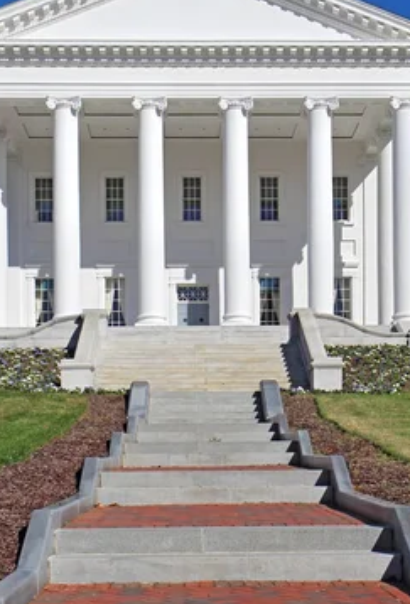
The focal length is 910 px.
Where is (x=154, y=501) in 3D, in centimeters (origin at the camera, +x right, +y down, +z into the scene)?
(-68, 270, 1213)

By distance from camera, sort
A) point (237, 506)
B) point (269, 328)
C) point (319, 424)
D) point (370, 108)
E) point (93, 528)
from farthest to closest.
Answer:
point (370, 108), point (269, 328), point (319, 424), point (237, 506), point (93, 528)

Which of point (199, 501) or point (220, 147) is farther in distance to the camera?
point (220, 147)

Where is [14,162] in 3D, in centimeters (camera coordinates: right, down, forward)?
(-884, -643, 4267)

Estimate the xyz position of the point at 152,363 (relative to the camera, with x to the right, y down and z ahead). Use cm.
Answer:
(-154, 181, 2671)

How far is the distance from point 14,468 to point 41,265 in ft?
96.4

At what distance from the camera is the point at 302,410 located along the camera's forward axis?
1965cm

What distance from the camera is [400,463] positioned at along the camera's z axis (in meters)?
13.5

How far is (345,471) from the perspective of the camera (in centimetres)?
1254

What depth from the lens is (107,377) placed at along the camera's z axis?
25.8 meters

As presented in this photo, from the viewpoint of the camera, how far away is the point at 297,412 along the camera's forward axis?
19.3 m

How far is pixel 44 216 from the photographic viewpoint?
42.8m

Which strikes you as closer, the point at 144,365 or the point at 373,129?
the point at 144,365

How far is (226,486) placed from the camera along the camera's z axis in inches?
492

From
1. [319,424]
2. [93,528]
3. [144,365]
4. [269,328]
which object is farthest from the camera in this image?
[269,328]

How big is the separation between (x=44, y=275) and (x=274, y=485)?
30769 mm

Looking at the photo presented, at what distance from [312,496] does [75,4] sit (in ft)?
98.0

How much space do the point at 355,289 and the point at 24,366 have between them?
20304mm

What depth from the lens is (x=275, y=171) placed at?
143 ft

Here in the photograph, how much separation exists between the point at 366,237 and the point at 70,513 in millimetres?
34320

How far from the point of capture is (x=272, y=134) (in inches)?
1687

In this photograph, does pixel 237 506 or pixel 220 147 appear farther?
pixel 220 147

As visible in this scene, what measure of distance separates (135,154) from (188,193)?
3.02 m
